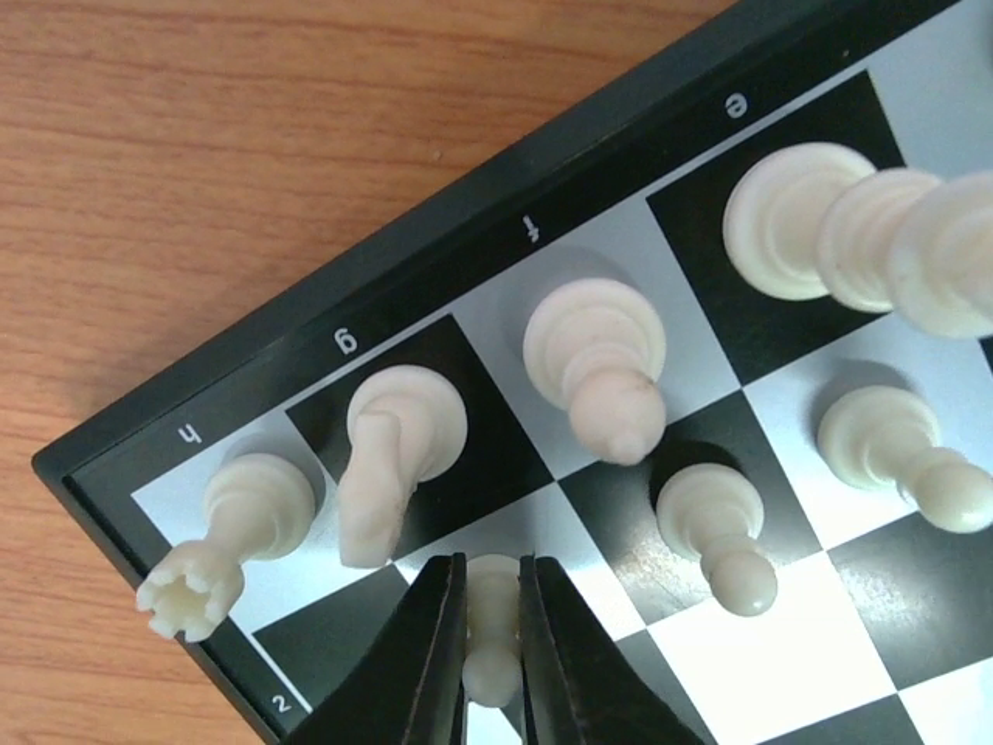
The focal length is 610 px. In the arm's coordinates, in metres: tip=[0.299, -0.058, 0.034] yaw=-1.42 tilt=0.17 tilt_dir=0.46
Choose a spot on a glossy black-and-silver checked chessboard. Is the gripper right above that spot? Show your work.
Glossy black-and-silver checked chessboard: at (871, 651)
Where the gripper would land: (495, 590)
Gap right in the picture ~ 0.063 m
Gap up in the picture ~ -0.014 m
Picture right, in the arm's axes = (cos(yaw), sin(yaw)) = (cos(-1.42), sin(-1.42)) = (0.150, -0.989)
Picture up, in the arm's axes = (-sin(yaw), cos(yaw)) = (0.989, 0.150)
Move = gap right * picture right + gap up * picture up = 0.063 * (0.150, -0.989) + (-0.014) * (0.989, 0.150) = (-0.004, -0.064) m
Goal = tip + move = (0.299, -0.058) + (-0.004, -0.064) = (0.295, -0.122) m
Distance to move = sqrt((-0.004)**2 + (-0.064)**2) = 0.064 m
Lined up (within 0.02 m)? 0.064 >= 0.02, so no
